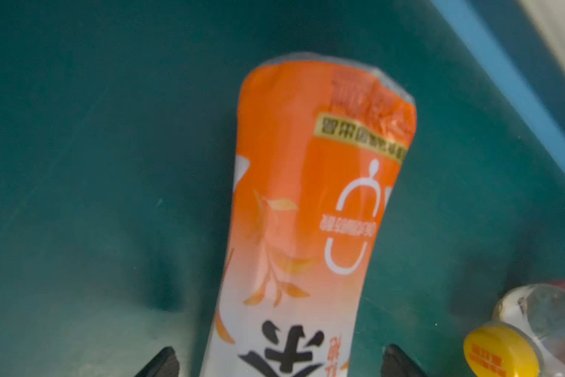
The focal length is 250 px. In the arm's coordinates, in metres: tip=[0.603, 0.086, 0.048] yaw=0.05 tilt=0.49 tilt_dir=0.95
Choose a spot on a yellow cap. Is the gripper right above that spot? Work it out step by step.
Yellow cap: pixel (500, 354)
Going straight down, the gripper lands at: (278, 348)
Offset right in the image ≈ 0.130 m
Offset up in the image ≈ -0.030 m
Image right, in the arm's axes = (cos(yaw), sin(yaw)) = (cos(0.05), sin(0.05)) = (0.999, 0.050)
Image up, in the arm's axes = (-sin(yaw), cos(yaw)) = (-0.050, 0.999)
Move = offset right · image right + offset up · image up = 0.130 · (0.999, 0.050) + (-0.030) · (-0.050, 0.999) = (0.131, -0.023) m
New position = tip + move = (0.603, 0.086) + (0.131, -0.023) = (0.734, 0.063) m
Length of the move = √(0.131² + (-0.023)²) = 0.133 m
Lined up (within 0.02 m)? 0.133 ≥ 0.02, so no
